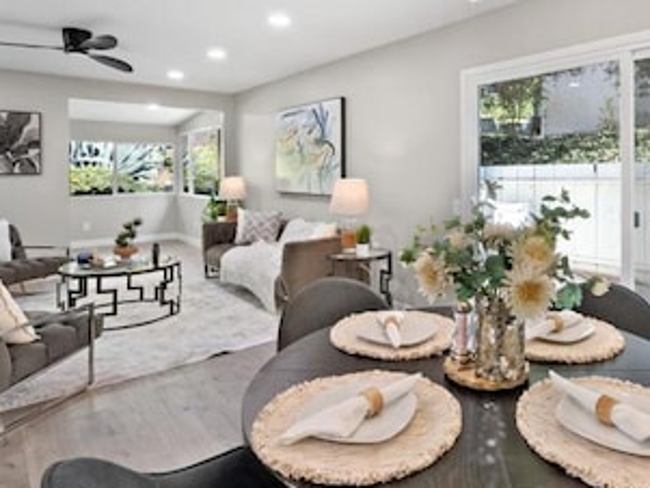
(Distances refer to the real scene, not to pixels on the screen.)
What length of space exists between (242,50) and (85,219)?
5866 mm

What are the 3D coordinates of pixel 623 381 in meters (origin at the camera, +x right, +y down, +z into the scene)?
(0.78, 0.36, 1.25)

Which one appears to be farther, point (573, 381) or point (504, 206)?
point (504, 206)

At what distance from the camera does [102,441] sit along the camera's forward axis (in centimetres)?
289

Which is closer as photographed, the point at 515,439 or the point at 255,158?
the point at 515,439

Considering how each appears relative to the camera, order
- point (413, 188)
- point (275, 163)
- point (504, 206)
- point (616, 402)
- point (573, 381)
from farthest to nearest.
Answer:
1. point (275, 163)
2. point (413, 188)
3. point (504, 206)
4. point (573, 381)
5. point (616, 402)

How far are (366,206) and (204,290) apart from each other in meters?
2.17

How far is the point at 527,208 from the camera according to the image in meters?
3.32

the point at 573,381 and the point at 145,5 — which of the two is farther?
the point at 145,5

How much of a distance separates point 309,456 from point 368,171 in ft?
13.0

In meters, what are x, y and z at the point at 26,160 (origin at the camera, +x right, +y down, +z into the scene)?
(-3.21, -1.04, 6.64)

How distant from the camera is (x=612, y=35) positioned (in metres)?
2.50

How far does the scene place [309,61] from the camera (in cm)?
530

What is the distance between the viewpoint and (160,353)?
405cm

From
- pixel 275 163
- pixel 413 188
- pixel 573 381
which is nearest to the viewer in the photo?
pixel 573 381

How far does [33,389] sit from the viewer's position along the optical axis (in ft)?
11.7

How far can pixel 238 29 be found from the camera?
421 cm

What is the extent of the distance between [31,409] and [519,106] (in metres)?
3.34

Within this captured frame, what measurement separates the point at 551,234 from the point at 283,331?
46.2 inches

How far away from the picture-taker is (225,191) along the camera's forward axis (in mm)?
7386

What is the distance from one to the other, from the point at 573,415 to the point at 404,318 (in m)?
0.78

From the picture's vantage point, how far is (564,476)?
953 millimetres

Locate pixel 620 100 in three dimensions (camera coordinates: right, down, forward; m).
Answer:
(1.70, -0.82, 2.55)
